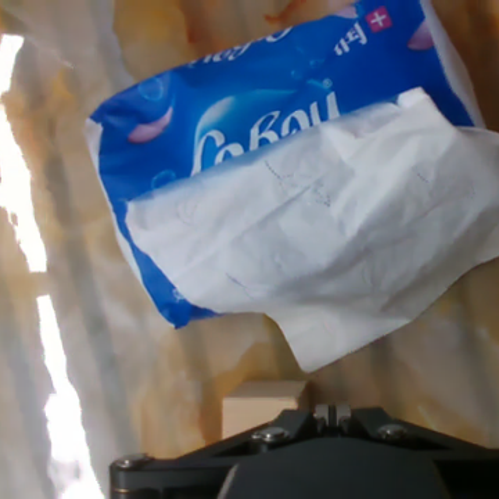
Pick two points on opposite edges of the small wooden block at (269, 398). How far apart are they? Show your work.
Real size ≈ 3.4 cm
Edge pixels: (224, 414), (305, 386)
Size in pixels = √((305 - 224)² + (414 - 386)²) = 86 px
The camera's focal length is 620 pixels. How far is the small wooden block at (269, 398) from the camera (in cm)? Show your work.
Depth = focal length × real size / size in pixels = 620 × 3.4 / 86 = 24.5 cm
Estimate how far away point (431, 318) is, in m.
0.274
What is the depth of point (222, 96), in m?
0.229
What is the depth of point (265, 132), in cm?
21.9
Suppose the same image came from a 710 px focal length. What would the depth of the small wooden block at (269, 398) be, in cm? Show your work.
Depth = focal length × real size / size in pixels = 710 × 3.4 / 86 = 28.1 cm
